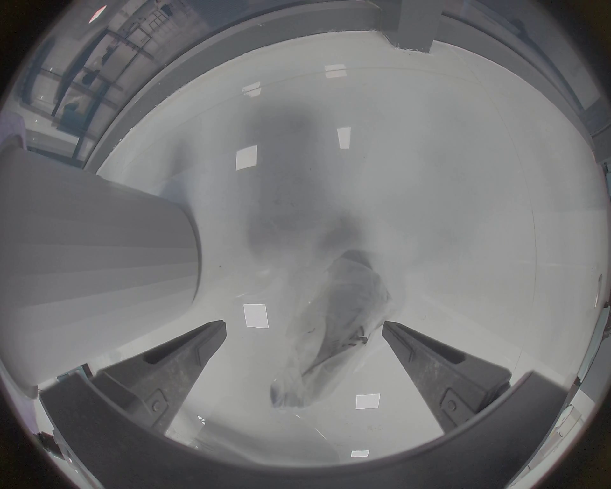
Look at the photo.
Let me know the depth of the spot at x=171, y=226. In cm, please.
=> 14.8 cm
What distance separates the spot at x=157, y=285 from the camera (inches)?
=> 4.7 in
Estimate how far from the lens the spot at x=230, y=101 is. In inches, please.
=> 7.2 in
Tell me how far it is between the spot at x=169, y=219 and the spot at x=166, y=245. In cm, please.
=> 3.3 cm
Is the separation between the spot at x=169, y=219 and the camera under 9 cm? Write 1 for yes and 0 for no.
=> 0
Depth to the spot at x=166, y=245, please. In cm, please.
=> 13.5 cm
